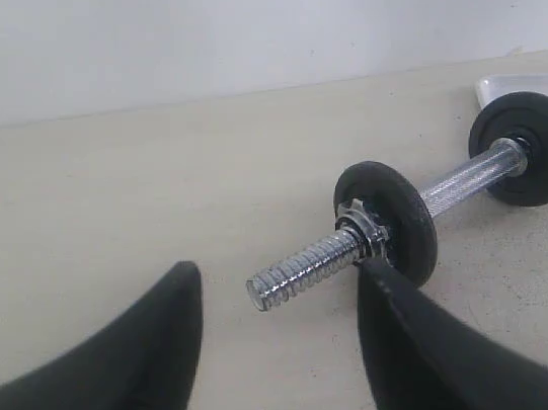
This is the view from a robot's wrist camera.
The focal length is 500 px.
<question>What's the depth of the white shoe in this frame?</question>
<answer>I can't spot any white shoe.</answer>
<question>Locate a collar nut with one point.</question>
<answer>(360,225)</answer>
